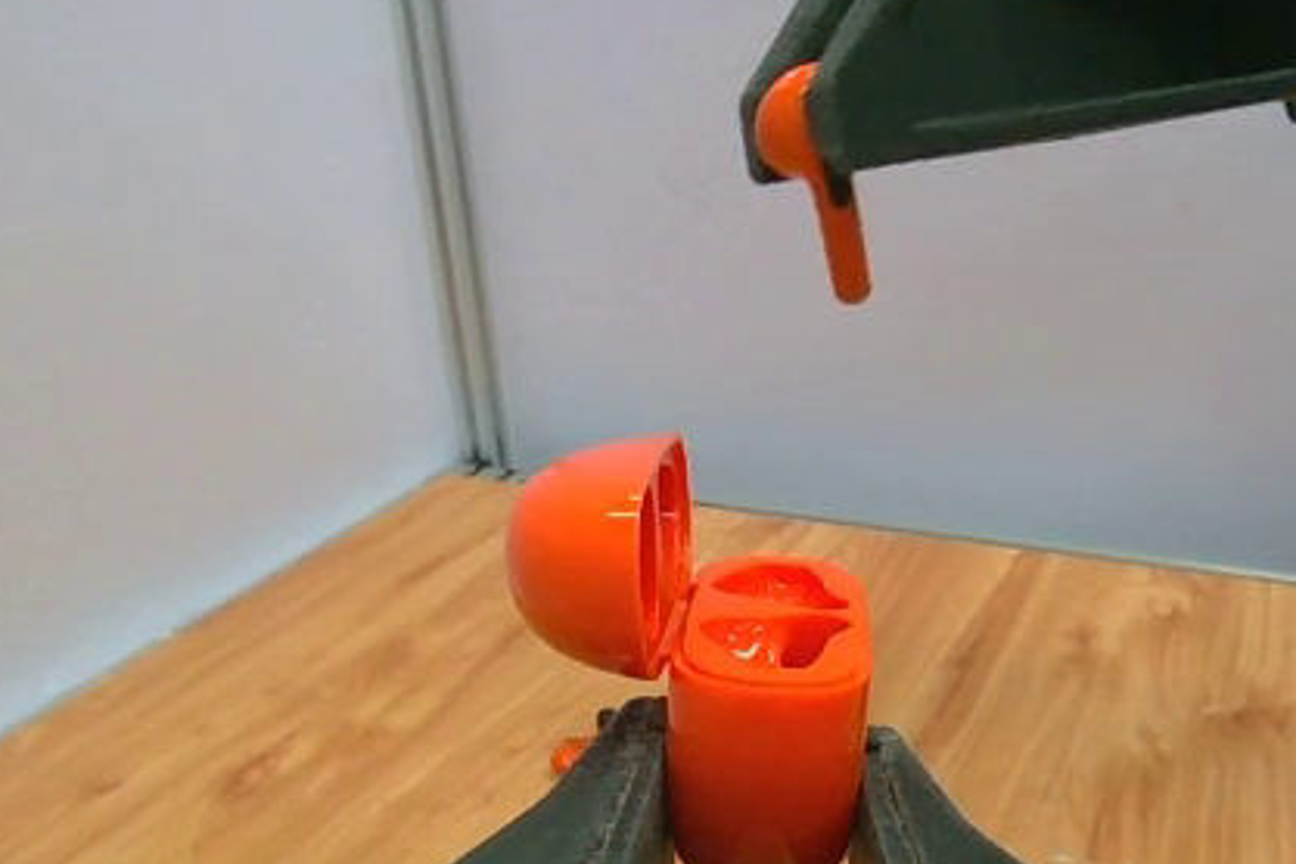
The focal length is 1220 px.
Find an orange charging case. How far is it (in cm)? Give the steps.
Pixel: (759, 638)
Edge pixels: (594, 449), (848, 840)
Span in the image = sqrt((848 - 594)^2 + (840 - 449)^2) = 466 px
Real span ≈ 4.8 cm
Depth = focal length * real span / span in the image = 1220 * 4.8 / 466 = 12.6 cm
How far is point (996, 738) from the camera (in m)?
0.587
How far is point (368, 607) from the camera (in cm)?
74.2
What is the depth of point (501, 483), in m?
0.926
